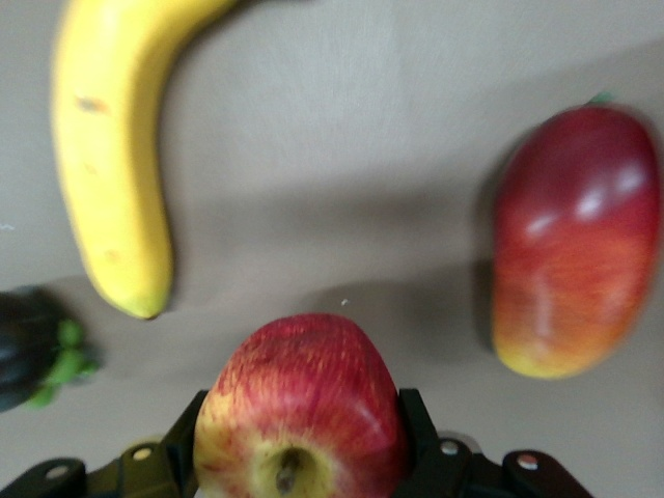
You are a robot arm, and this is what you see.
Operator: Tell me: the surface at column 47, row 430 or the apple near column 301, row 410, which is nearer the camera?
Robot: Between the surface at column 47, row 430 and the apple near column 301, row 410, the one that comes first in depth is the apple near column 301, row 410.
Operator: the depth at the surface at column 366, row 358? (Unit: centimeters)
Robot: The surface at column 366, row 358 is at a depth of 14 centimeters.
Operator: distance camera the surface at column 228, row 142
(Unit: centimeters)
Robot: The z-distance from the camera to the surface at column 228, row 142 is 20 centimeters.
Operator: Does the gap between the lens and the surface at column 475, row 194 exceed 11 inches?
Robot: No.
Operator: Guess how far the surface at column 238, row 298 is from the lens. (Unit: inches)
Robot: From the viewpoint of this photo, the surface at column 238, row 298 is 9 inches away.
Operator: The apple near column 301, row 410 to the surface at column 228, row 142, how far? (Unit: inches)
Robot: Straight-line distance, the apple near column 301, row 410 to the surface at column 228, row 142: 5 inches.
